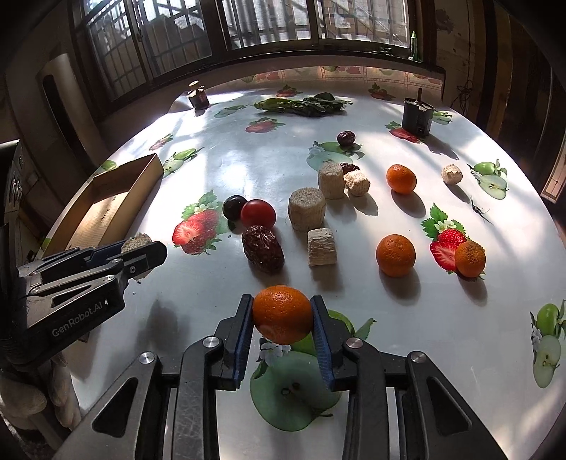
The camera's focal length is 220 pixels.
**Going by depth from the camera, is the point at (277, 416) the nearer one relative to the point at (287, 165)?
[1] No [2] Yes**
2

**How far is the point at (294, 173) from where the picture was taken?
[1] 6 inches [2] 10 inches**
2

**Range to the point at (227, 210)?
[1] 2 inches [2] 8 inches [3] 4 inches [4] 1 inch**
2

**I need to know which is nearer the camera, the point at (326, 347) or the point at (156, 125).
[1] the point at (156, 125) [2] the point at (326, 347)**
2

